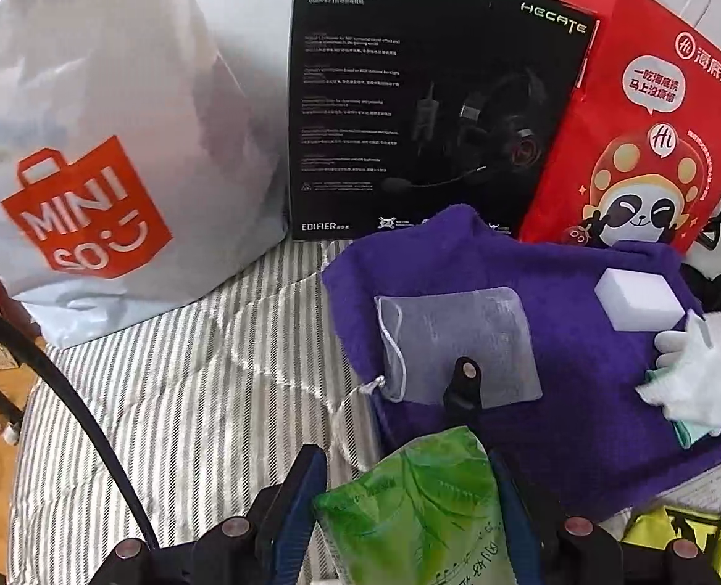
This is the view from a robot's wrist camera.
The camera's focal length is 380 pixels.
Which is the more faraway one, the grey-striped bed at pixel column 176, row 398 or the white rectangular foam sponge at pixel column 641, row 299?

The white rectangular foam sponge

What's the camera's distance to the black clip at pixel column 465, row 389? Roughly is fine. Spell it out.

Nine inches

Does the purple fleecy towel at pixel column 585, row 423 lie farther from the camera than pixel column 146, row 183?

Yes

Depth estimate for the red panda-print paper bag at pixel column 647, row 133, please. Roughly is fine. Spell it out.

Nine inches

